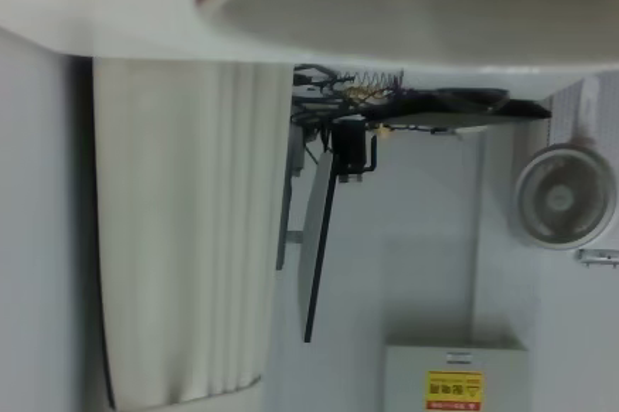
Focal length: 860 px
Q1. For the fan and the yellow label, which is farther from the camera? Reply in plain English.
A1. The yellow label lies farther out.

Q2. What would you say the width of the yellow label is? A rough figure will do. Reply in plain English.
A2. Around 27 centimetres, I'd say.

